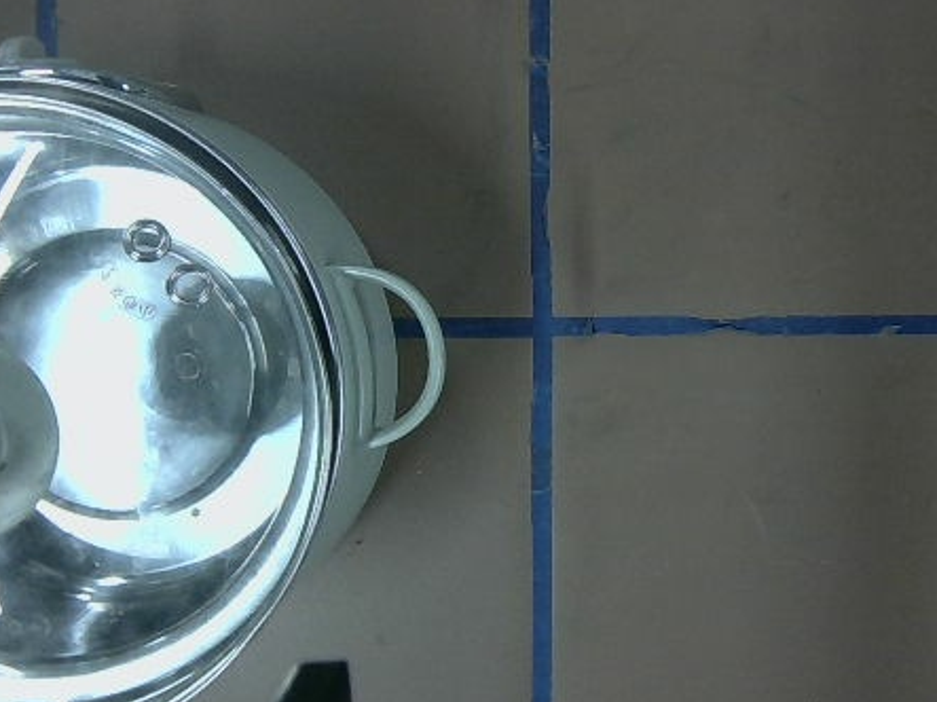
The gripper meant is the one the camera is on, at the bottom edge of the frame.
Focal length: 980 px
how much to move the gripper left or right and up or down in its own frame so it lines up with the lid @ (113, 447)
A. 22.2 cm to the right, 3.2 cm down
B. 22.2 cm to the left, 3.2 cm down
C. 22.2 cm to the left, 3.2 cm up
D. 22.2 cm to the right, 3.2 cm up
B

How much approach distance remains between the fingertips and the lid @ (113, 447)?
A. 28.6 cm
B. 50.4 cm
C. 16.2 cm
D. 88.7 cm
A

